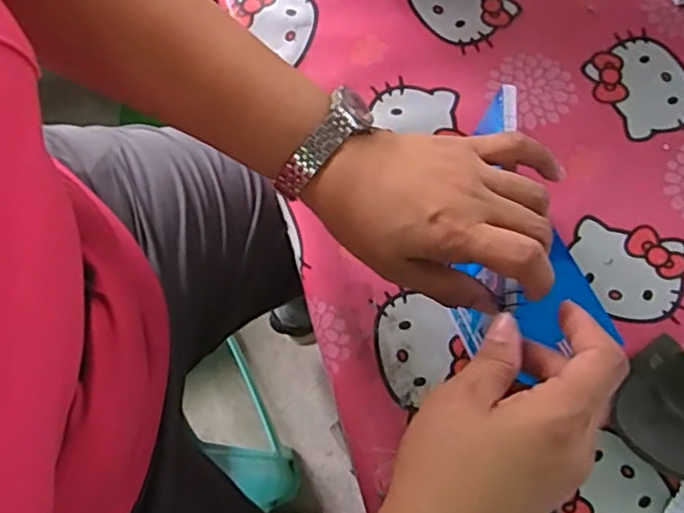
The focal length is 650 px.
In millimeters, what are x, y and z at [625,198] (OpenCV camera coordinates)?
(202, -41, 462)

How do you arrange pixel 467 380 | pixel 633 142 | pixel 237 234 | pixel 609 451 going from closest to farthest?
pixel 467 380 → pixel 609 451 → pixel 633 142 → pixel 237 234

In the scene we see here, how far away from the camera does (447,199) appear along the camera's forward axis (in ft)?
1.056

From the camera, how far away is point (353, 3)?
19.77 inches

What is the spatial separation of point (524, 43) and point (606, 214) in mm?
145

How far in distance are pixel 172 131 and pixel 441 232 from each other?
304 mm

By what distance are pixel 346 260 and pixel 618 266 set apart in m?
0.190

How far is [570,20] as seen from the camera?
19.80 inches

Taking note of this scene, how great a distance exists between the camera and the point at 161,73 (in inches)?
12.65

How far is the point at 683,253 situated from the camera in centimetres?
45.1

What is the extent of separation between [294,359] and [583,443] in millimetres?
889

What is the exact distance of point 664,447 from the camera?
0.400 m

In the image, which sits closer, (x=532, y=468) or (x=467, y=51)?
(x=532, y=468)

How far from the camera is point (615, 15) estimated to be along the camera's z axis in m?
0.503

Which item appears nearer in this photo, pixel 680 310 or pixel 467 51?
pixel 680 310

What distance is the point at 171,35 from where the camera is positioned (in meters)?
0.318

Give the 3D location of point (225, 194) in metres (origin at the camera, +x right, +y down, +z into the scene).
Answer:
(-0.093, -0.050, 0.519)

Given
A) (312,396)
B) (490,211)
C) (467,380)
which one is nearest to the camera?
(467,380)

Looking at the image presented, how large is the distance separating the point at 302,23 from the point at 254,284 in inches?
9.49

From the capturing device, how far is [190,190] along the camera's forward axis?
0.507m

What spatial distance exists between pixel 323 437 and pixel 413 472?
84.9 centimetres

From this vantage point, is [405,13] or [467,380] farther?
[405,13]

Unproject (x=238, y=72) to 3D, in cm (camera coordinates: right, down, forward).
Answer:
(-5.2, -9.3, 32.6)
